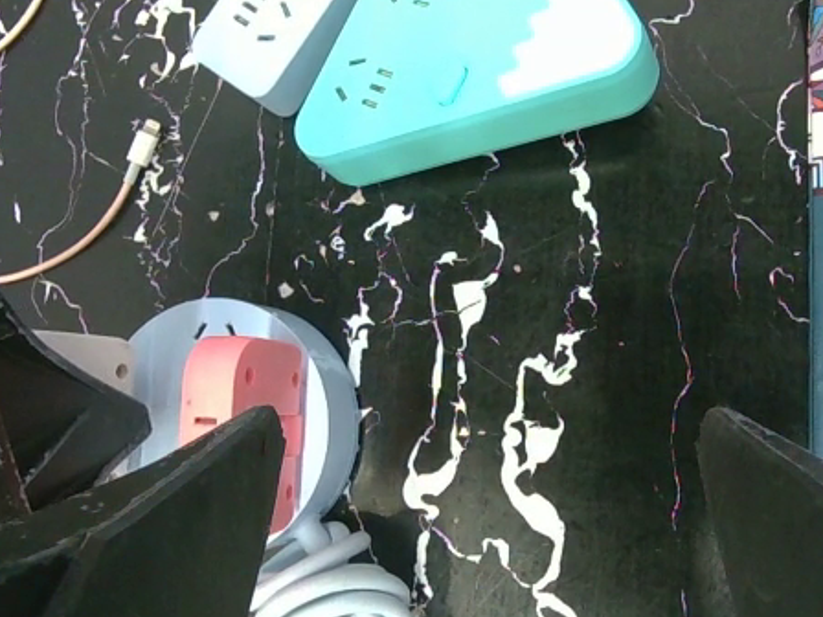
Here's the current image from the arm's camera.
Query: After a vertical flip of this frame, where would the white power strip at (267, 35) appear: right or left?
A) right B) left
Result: B
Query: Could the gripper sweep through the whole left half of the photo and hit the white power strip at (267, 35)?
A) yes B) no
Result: A
